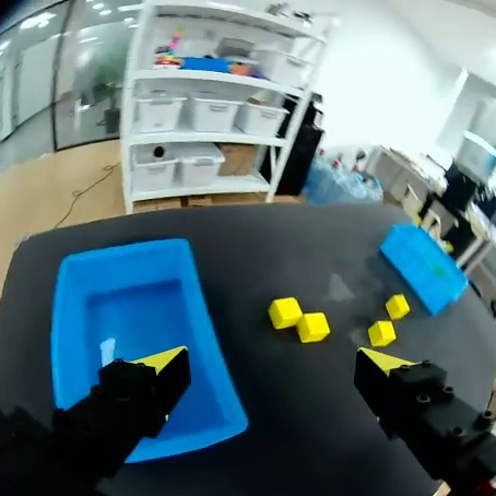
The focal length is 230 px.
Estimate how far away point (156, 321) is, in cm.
26.3
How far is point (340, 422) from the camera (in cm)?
23.9
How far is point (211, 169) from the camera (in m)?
1.394
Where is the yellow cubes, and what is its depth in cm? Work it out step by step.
Location: (313, 326)
Endpoints: (297, 327), (329, 327)
Span in the image = 329 - 297 = 32 px
Actual span ≈ 4.4 cm
Distance = focal length * actual span / span in the image = 230 * 4.4 / 32 = 31.6 cm
